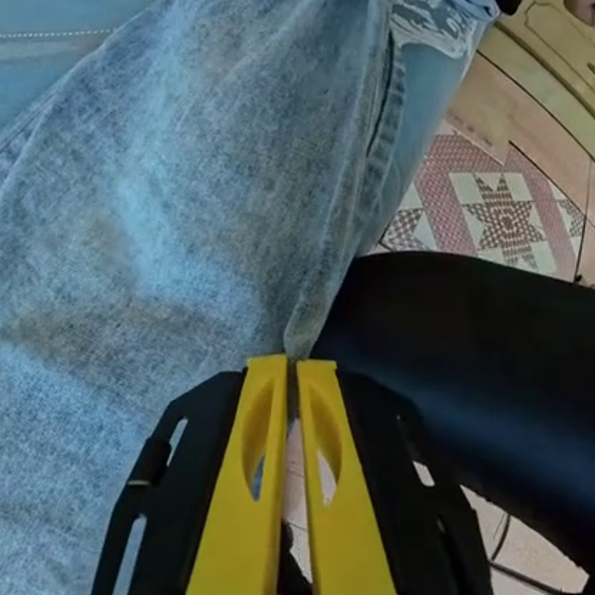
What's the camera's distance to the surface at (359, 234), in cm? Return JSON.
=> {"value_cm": 31.4}
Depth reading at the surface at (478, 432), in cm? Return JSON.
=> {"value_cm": 24.2}
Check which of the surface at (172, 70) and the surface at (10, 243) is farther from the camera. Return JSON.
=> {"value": "surface at (172, 70)"}
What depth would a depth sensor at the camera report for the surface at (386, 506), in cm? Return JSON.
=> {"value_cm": 7.2}
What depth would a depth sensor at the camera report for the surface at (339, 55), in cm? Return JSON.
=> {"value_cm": 33.2}
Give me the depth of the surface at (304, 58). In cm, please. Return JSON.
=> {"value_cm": 32.7}
